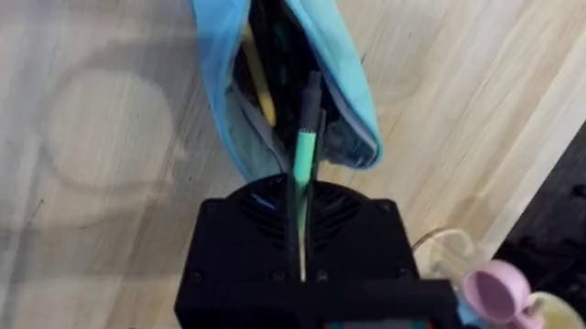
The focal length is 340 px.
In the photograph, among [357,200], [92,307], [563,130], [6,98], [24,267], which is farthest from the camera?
[563,130]

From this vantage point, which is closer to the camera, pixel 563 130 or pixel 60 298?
pixel 60 298

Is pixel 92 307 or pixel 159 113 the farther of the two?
pixel 92 307

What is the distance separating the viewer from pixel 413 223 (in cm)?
40.5

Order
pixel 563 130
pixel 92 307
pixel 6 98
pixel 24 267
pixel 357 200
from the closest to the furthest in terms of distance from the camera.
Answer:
1. pixel 357 200
2. pixel 6 98
3. pixel 24 267
4. pixel 92 307
5. pixel 563 130

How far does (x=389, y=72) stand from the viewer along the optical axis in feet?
1.055

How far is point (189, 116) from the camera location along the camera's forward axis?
0.288m

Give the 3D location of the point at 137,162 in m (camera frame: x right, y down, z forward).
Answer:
(-0.138, 0.002, 0.291)

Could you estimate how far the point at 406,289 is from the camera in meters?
0.102

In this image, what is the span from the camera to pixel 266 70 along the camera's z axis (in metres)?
0.260

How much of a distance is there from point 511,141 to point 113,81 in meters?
0.423

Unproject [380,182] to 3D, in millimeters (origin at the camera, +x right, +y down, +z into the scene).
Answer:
(92, 25, 368)

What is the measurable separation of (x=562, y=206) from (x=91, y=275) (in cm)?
223.8

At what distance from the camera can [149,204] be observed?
308 millimetres

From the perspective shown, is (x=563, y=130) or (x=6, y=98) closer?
(x=6, y=98)

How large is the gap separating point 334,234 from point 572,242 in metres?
2.489

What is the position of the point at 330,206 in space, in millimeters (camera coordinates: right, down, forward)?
(16, 21, 154)

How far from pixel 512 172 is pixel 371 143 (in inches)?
11.10

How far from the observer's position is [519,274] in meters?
0.334

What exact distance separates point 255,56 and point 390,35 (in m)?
0.135

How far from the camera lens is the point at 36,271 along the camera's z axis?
30.3 cm

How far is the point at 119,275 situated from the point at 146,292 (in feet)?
0.113

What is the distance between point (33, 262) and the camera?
299mm
